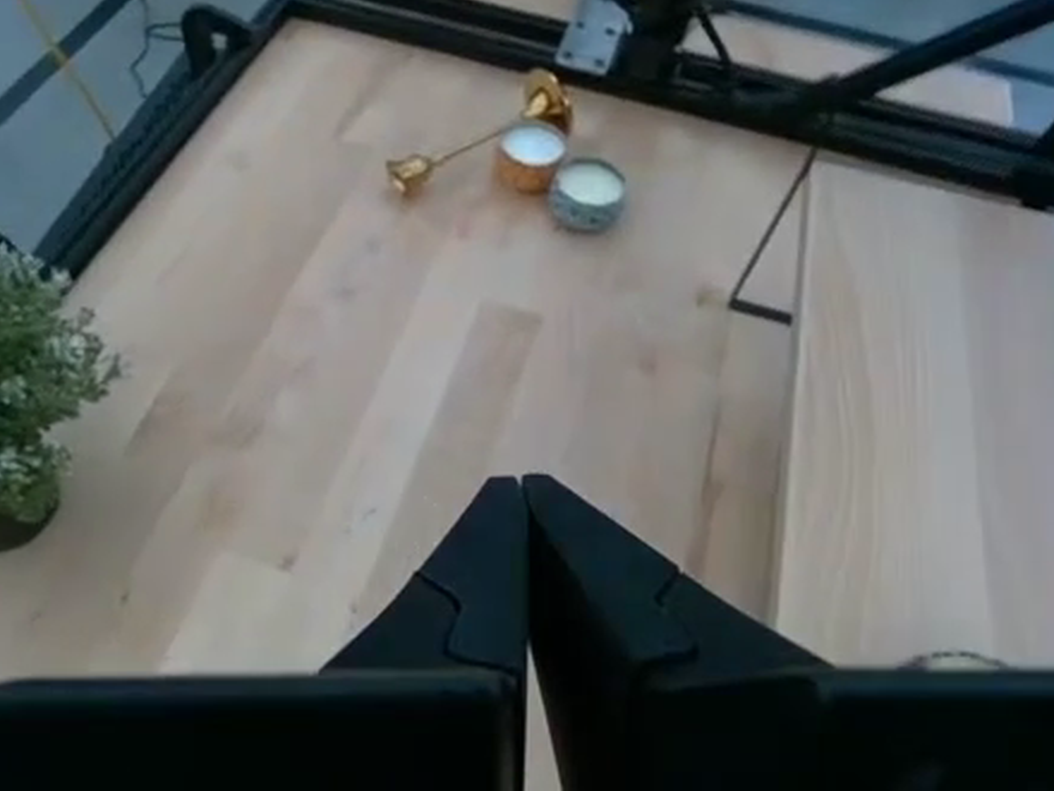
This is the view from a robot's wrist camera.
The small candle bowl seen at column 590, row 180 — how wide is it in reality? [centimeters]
I'd say 6.1 centimeters.
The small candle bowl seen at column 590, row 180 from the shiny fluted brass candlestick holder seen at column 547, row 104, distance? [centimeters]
roughly 8.5 centimeters
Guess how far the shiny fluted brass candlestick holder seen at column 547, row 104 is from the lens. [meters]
The camera is 0.673 meters from the shiny fluted brass candlestick holder seen at column 547, row 104.
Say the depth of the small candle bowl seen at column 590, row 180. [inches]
I'd estimate 25.4 inches.
